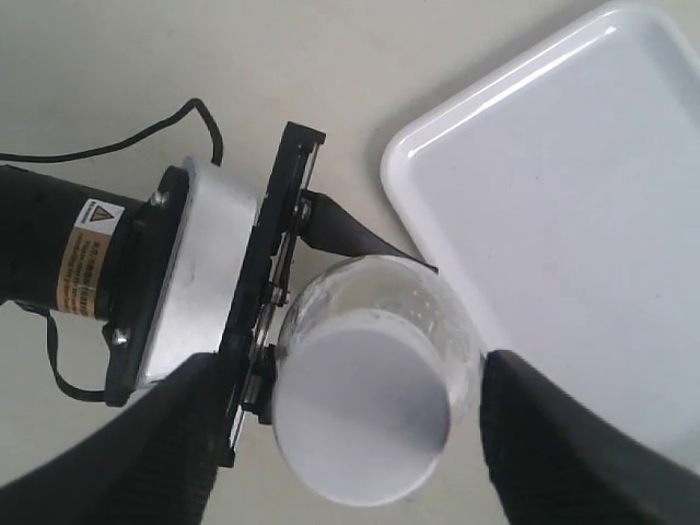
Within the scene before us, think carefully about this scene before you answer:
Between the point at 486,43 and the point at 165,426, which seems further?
the point at 486,43

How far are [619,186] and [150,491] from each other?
0.32 meters

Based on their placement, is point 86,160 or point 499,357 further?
point 86,160

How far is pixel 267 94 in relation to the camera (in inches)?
13.99

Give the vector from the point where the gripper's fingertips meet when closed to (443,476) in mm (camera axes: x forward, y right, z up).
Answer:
(213, 57, -110)

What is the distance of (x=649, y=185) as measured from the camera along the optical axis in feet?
1.07

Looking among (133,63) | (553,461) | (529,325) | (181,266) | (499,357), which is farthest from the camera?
(133,63)

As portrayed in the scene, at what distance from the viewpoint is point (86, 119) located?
1.211ft

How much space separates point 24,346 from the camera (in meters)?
0.37

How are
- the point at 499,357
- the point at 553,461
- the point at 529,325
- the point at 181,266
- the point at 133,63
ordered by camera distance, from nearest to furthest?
the point at 553,461, the point at 499,357, the point at 181,266, the point at 529,325, the point at 133,63

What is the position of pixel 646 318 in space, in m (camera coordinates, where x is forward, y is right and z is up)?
(0.324, 0.177, -0.045)

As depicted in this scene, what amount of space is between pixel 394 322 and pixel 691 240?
11.08 inches

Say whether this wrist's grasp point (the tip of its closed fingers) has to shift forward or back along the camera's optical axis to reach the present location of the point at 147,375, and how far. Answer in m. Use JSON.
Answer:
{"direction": "forward", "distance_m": 0.045}

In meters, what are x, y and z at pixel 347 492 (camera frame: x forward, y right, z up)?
(0.113, 0.000, -0.052)

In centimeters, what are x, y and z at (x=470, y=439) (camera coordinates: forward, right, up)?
(33.2, 7.5, -12.0)

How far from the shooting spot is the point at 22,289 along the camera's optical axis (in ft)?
0.72

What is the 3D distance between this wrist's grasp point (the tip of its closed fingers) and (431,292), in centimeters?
5.7

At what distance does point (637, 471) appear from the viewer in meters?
0.07

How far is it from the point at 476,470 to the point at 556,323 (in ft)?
0.34

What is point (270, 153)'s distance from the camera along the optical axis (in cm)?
35.3

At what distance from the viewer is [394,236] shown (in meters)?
0.34

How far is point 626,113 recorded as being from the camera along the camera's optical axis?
1.086ft

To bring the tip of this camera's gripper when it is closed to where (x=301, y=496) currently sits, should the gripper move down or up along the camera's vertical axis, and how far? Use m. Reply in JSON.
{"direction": "down", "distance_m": 0.126}

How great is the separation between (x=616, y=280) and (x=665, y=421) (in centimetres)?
8.6

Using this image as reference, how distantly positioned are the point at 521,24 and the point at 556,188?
10.6cm

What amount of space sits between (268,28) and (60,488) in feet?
1.10

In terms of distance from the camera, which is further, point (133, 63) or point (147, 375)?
point (133, 63)
